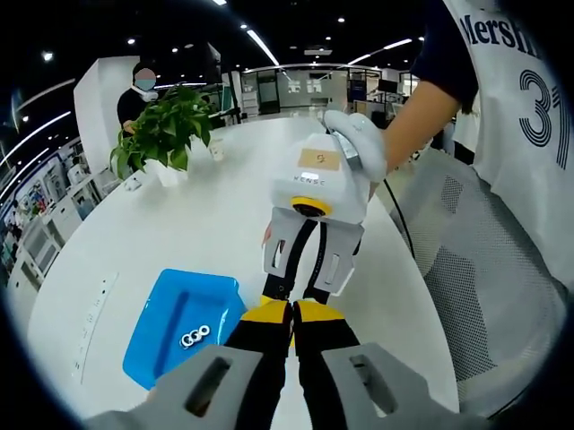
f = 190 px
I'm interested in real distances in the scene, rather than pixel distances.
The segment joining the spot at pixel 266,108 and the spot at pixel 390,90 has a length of 393.1 centimeters.
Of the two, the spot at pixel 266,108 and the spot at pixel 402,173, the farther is the spot at pixel 266,108.
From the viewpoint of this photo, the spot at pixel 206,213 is 41.1 centimeters away.
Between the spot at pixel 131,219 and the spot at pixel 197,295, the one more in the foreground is the spot at pixel 197,295.
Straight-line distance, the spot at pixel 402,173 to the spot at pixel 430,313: 255.4 centimeters.
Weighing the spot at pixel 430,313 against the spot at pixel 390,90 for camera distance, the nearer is the spot at pixel 430,313.
